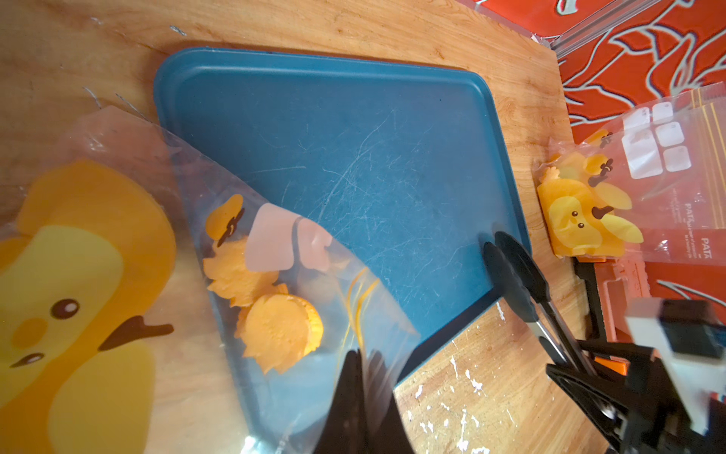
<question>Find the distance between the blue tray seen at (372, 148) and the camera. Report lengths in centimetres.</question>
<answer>Looks like 24.5 centimetres.</answer>
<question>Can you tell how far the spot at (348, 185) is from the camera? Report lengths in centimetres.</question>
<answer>Close to 22.5 centimetres.</answer>
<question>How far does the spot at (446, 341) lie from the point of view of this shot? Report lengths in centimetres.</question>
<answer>25.7 centimetres.</answer>
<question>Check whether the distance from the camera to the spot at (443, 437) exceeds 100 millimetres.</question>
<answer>Yes</answer>
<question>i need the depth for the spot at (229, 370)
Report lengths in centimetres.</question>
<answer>I'd say 16.5 centimetres.</answer>
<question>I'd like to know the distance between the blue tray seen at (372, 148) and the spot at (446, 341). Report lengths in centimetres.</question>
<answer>Looks like 19.4 centimetres.</answer>
